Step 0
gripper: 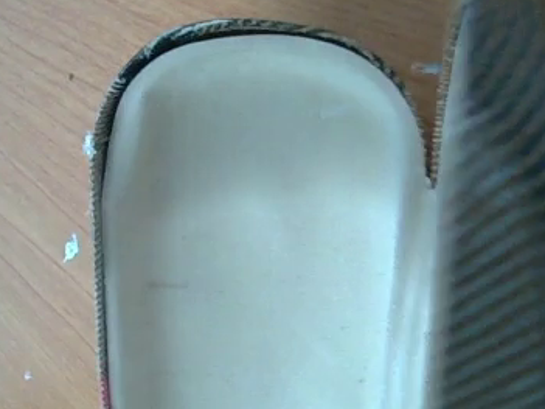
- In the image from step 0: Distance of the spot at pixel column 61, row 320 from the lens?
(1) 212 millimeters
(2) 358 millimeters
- (1) 212 millimeters
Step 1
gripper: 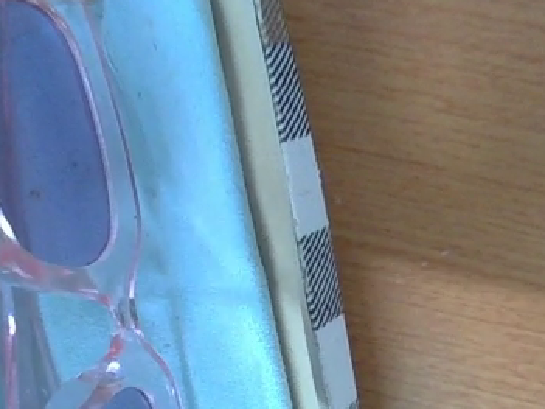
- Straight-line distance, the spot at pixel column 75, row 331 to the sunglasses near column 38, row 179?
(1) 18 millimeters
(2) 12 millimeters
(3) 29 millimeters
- (3) 29 millimeters
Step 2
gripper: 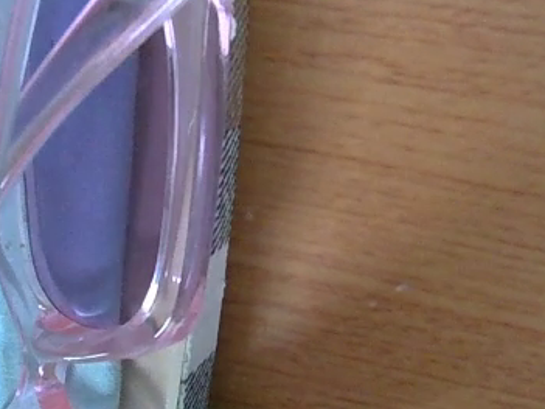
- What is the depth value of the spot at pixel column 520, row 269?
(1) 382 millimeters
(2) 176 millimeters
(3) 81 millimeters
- (3) 81 millimeters
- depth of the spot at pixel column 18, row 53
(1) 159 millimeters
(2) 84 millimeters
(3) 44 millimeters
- (2) 84 millimeters
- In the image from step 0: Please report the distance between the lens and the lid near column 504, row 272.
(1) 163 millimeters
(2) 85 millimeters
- (2) 85 millimeters
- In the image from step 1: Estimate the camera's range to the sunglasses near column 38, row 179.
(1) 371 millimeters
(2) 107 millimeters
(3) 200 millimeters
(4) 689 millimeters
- (2) 107 millimeters
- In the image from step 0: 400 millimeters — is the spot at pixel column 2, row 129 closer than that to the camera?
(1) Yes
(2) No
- (1) Yes
